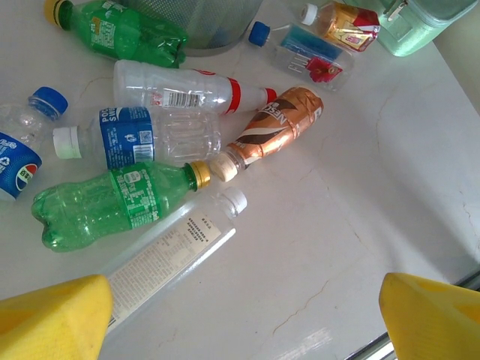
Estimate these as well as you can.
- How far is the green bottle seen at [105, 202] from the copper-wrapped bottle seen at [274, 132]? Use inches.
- About 7.8 inches.
